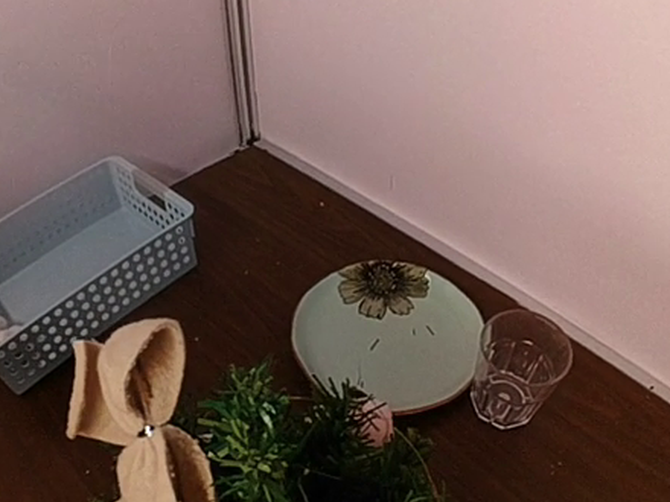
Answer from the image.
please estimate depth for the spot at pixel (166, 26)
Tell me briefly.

Somewhere near 677 mm.

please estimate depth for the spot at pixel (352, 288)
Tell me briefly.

Somewhere near 570 mm.

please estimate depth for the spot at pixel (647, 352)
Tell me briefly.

Somewhere near 490 mm.

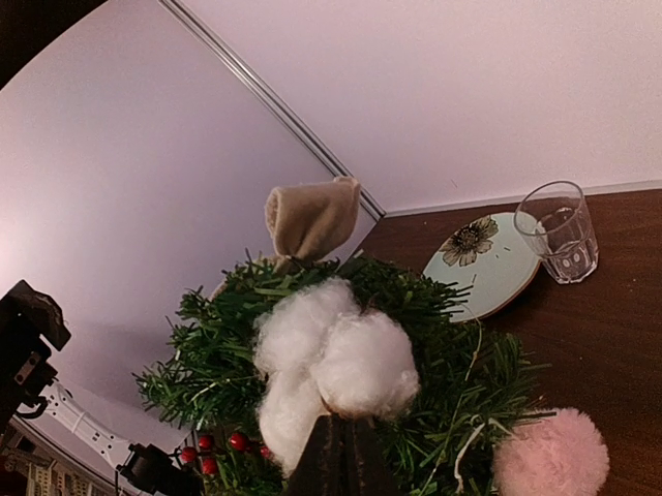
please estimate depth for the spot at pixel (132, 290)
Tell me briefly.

Somewhere near 677 mm.

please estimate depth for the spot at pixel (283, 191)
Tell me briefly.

Somewhere near 147 mm.

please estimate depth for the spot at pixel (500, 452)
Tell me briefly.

Somewhere near 131 mm.

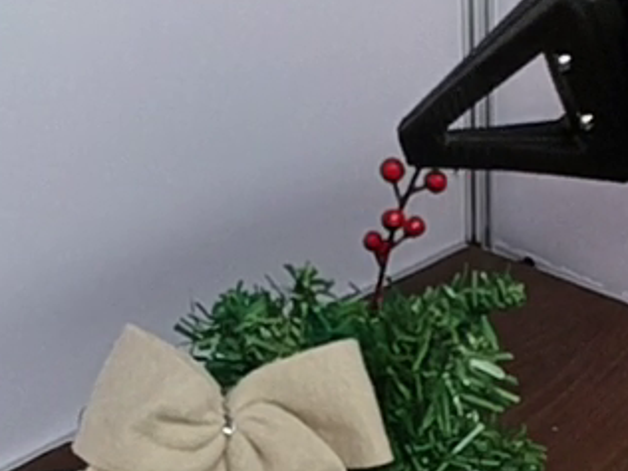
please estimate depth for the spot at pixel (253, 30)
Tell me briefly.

Somewhere near 678 mm.

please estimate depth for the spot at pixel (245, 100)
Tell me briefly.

Somewhere near 691 mm.

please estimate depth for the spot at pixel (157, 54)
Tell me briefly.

Somewhere near 622 mm.

